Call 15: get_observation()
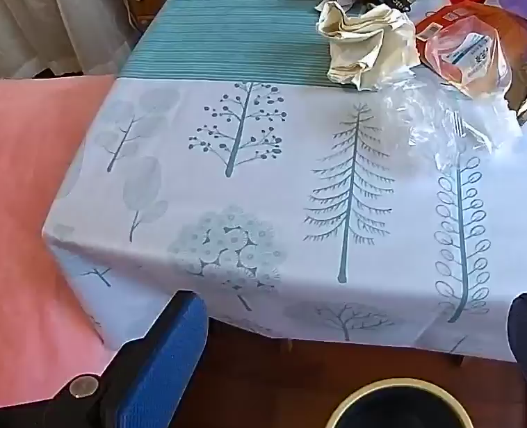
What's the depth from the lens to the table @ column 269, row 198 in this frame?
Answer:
Around 338 mm
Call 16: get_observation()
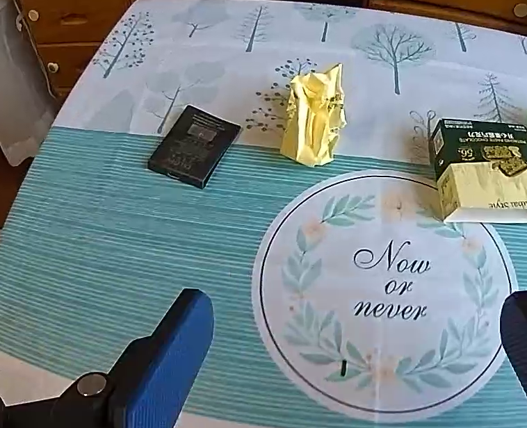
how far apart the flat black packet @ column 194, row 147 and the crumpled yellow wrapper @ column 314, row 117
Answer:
Around 118 mm
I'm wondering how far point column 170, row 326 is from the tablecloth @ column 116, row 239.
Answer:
Around 273 mm
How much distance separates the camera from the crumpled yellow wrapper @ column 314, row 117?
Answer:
Around 337 mm
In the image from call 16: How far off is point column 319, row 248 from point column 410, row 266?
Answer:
Around 74 mm
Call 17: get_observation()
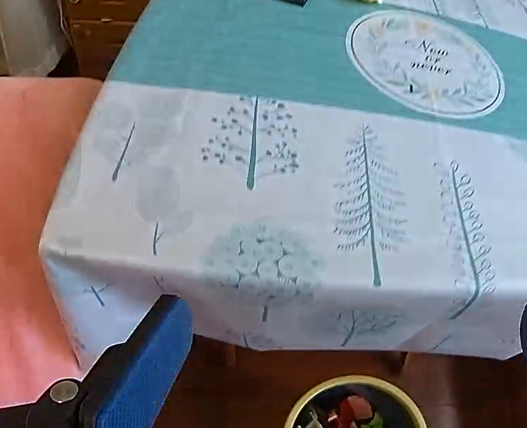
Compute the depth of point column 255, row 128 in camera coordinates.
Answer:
Around 394 mm
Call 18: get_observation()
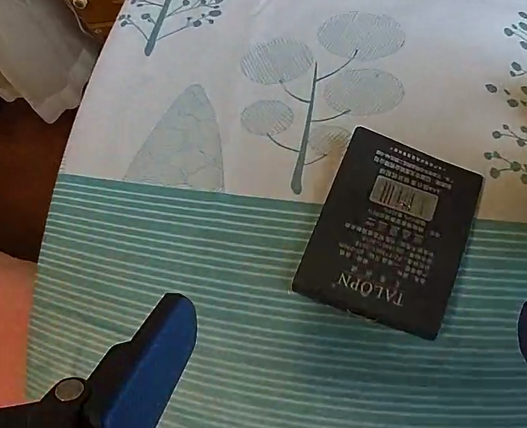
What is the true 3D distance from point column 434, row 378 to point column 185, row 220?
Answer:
Around 130 mm
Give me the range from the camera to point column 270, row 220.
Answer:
Around 189 mm
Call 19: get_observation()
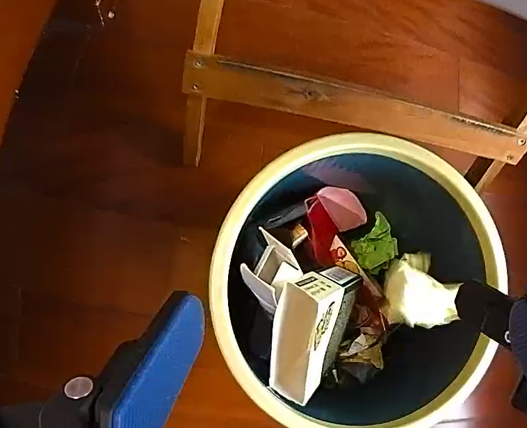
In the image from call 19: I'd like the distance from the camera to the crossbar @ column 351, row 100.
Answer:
Around 431 mm
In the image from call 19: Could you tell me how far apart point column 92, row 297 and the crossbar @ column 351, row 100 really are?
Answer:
Around 419 mm
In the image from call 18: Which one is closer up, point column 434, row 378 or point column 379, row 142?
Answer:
Point column 434, row 378
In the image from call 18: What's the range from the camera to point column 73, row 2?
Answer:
Around 803 mm
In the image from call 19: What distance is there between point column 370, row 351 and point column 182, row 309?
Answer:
Around 347 mm
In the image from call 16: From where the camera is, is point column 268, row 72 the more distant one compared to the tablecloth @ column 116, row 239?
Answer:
Yes
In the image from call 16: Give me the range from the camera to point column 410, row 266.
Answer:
Around 321 mm
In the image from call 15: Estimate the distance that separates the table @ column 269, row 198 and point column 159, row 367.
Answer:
Around 255 mm
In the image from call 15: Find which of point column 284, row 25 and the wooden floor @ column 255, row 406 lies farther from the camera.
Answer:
The wooden floor @ column 255, row 406
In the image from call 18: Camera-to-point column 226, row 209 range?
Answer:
Around 195 mm
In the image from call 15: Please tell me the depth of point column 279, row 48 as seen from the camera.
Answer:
Around 425 mm
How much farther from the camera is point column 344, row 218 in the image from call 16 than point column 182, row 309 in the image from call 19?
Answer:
240 mm
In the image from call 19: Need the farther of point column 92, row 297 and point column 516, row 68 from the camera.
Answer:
Point column 516, row 68
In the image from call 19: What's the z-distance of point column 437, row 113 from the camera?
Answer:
Around 432 mm
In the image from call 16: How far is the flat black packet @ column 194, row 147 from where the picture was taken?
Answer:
Around 388 mm
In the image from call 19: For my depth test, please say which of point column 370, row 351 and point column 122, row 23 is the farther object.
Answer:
Point column 122, row 23
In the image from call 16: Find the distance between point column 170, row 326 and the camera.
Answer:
Around 102 mm
